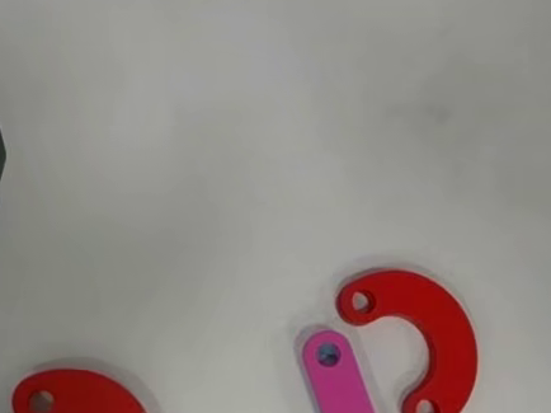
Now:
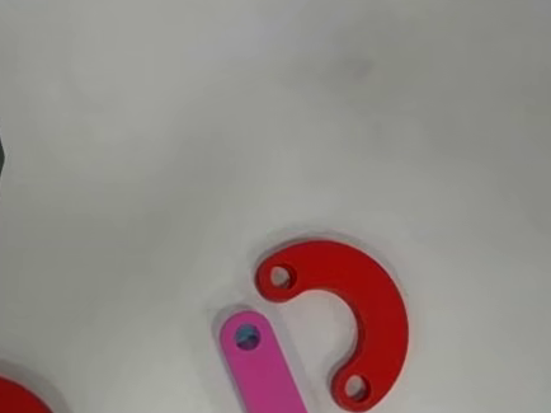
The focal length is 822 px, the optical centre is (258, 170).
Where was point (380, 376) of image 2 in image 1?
[448, 402]
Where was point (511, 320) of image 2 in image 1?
out of view
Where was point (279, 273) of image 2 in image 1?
[360, 299]
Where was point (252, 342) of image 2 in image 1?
[331, 360]
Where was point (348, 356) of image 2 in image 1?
[419, 381]
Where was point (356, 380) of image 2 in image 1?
[425, 404]
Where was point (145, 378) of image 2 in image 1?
[230, 385]
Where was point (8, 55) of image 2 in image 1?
[123, 81]
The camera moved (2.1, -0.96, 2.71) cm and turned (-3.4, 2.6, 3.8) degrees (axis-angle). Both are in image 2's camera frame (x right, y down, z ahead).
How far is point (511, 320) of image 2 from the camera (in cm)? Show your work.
In image 1: out of view, so can't triangulate
Estimated depth ≈ 33.0 cm
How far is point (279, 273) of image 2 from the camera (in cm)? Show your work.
In image 1: (360, 299)
Lens distortion: small
Without the rotation = (360, 299) rotated by (3.4, -2.6, -3.8) degrees = (328, 243)
Parallax in x = 328 - 279 = 49 px
Pixels from centre = 328 - 258 = 70 px
Depth = (focal length × move right - pixels from centre × move ahead) / parallax = (822 × 2.1 - 70 × 2.71) / 49 = (1726.2 - 189.7) / 49 = 1536.5 / 49 = 31.4 cm
